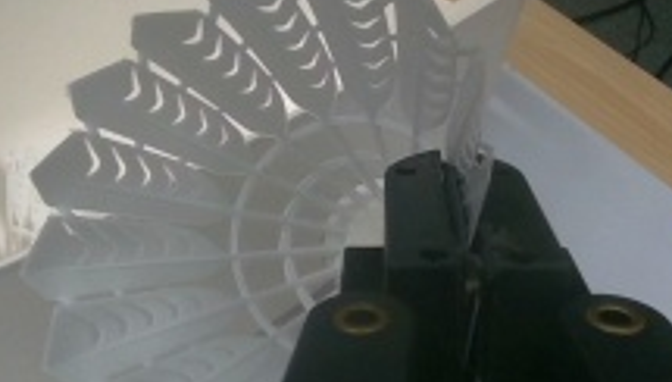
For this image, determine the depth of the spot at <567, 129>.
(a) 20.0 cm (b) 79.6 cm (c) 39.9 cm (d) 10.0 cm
(c)
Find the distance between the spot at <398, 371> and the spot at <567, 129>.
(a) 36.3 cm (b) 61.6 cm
(a)
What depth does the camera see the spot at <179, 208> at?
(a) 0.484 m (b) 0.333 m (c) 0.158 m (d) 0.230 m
(c)
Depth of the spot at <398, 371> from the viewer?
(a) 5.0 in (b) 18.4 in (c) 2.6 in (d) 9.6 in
(c)
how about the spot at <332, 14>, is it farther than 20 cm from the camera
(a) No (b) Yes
(a)
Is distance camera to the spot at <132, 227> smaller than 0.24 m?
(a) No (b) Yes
(b)
